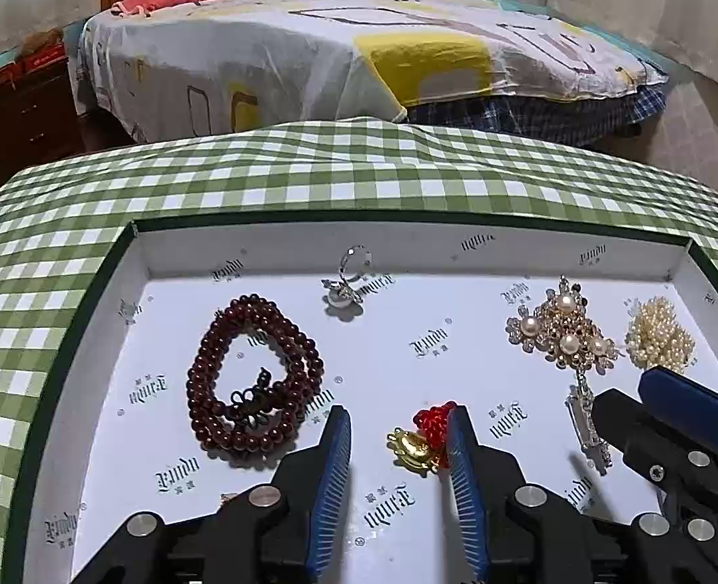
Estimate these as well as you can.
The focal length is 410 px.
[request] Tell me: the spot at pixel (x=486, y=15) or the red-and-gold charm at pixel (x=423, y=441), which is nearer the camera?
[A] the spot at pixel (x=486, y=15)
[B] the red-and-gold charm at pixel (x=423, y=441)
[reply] B
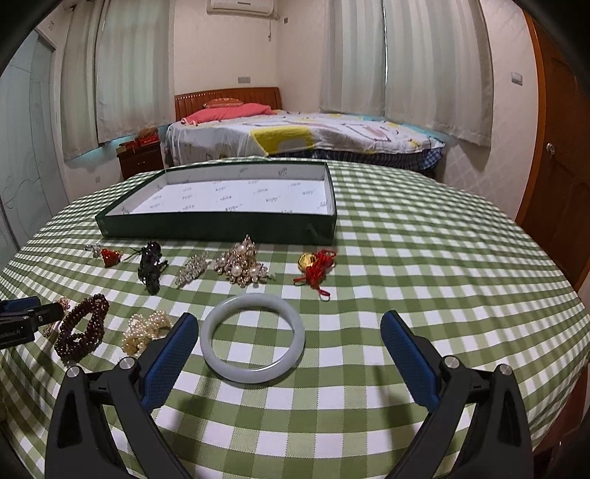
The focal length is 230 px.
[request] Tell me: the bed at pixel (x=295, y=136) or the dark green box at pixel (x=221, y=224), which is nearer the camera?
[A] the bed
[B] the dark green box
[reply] B
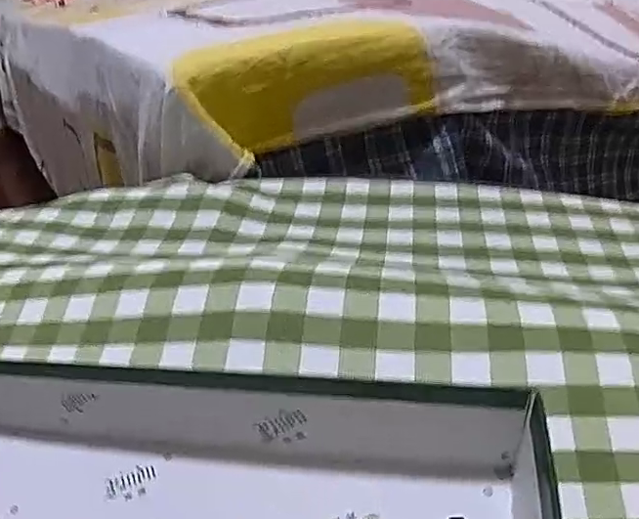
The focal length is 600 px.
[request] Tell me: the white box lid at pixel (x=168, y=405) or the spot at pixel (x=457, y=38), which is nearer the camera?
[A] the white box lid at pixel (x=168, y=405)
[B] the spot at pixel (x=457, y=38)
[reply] A
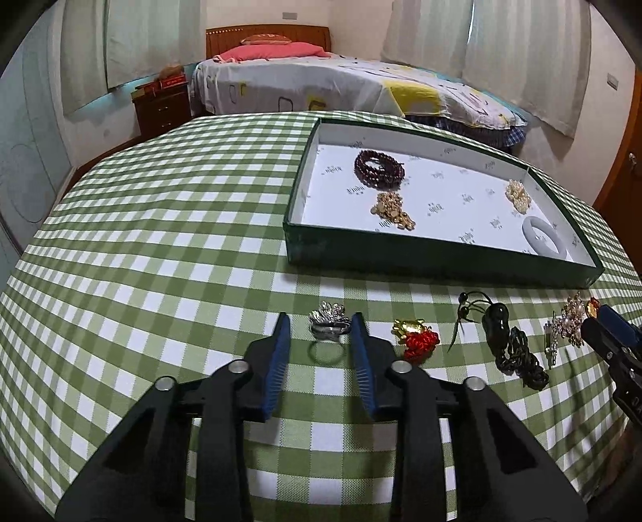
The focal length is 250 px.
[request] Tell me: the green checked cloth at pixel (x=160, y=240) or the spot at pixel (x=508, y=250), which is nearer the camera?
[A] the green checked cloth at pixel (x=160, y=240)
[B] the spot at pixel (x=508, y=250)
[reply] B
